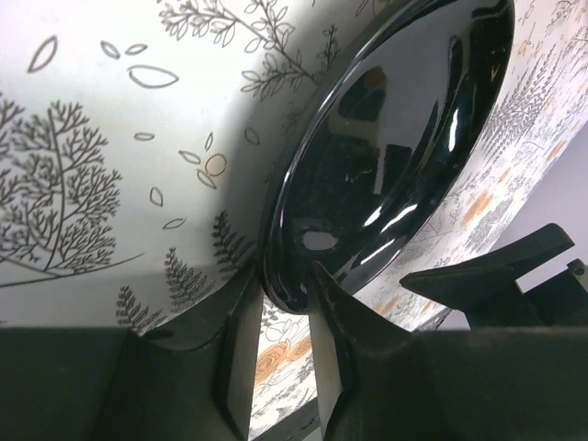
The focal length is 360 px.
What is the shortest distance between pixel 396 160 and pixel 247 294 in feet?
0.328

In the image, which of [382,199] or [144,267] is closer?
[144,267]

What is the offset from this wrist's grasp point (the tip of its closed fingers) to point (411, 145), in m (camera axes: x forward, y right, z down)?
(0.018, 0.059, -0.054)

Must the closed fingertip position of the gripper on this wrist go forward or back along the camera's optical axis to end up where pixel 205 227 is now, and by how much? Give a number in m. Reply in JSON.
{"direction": "back", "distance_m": 0.032}

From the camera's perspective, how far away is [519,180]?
1.594 ft

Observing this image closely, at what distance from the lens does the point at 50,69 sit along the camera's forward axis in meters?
0.065

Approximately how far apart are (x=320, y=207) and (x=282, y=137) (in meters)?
0.037

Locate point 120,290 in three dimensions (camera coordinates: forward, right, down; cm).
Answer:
(10.8, -5.0, 2.0)

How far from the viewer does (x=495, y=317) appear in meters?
0.285

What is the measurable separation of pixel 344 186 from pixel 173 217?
7.3 cm

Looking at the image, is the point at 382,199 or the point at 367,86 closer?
the point at 367,86

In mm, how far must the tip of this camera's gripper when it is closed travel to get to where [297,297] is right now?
19

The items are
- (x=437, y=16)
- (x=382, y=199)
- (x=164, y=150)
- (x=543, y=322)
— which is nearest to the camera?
(x=164, y=150)

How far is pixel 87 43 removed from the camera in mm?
67

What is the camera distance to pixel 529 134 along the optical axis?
36.8 cm

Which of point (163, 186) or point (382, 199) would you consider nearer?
point (163, 186)

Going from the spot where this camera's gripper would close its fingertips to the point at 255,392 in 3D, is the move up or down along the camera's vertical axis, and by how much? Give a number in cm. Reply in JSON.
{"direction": "down", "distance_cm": 9.6}

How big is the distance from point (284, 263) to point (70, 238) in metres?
0.077

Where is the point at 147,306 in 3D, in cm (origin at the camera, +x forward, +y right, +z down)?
(12.0, -4.7, 2.8)

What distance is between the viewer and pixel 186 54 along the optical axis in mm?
81

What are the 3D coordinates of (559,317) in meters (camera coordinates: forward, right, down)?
(0.256, 0.196, 0.067)

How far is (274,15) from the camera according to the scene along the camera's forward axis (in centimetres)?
9.0

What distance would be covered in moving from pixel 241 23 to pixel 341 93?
0.040 meters

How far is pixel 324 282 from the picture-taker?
0.371ft

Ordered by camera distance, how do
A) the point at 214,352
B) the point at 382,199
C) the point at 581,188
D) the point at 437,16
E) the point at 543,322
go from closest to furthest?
the point at 214,352 → the point at 437,16 → the point at 382,199 → the point at 543,322 → the point at 581,188

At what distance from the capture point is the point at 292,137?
4.24 inches

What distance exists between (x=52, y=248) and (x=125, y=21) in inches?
2.12
